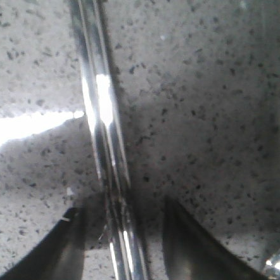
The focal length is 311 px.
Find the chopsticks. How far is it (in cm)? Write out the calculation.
Position in the image: (110, 159)
Opposite edges: (94, 155), (124, 149)
Size in pixels = sqrt((124 - 94)**2 + (155 - 149)**2) = 31 px
Actual size ~ 1.2 cm
Distance = focal length * actual size / size in pixels = 311 * 1.2 / 31 = 12.0 cm
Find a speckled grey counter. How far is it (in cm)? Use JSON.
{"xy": [2, 70], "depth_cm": 10.7}
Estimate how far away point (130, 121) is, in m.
0.112
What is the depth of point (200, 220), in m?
0.126
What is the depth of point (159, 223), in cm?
12.6
